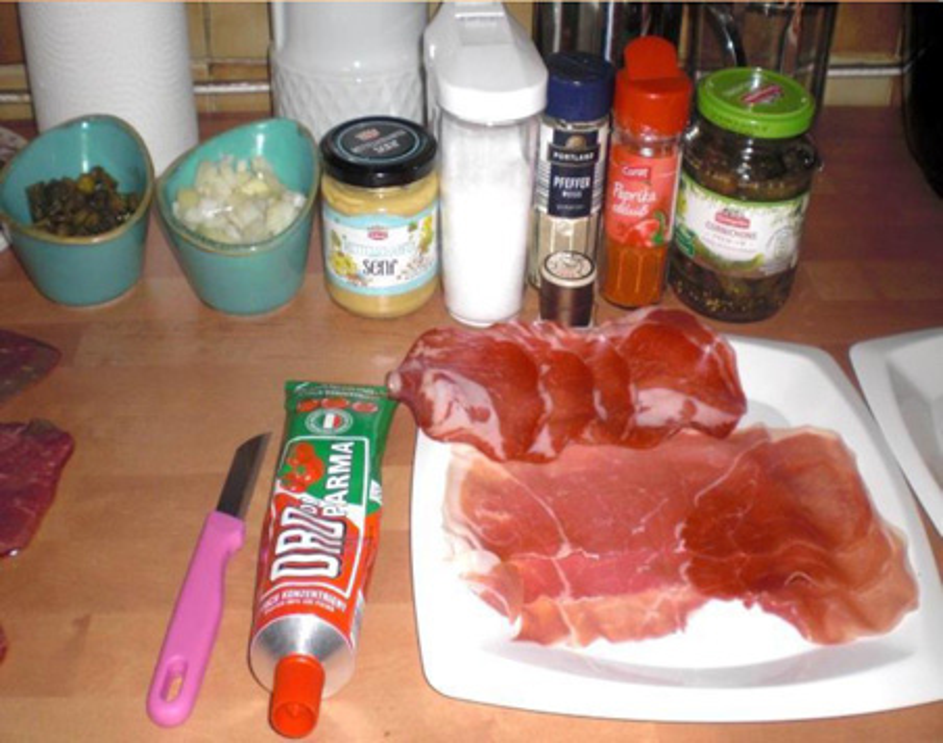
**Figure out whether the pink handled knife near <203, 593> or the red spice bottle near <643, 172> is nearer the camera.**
The pink handled knife is the nearer one.

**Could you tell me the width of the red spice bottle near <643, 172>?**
Best guess: 1.4 in.

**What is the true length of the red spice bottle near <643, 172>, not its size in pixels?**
My estimate is 5.6 in.

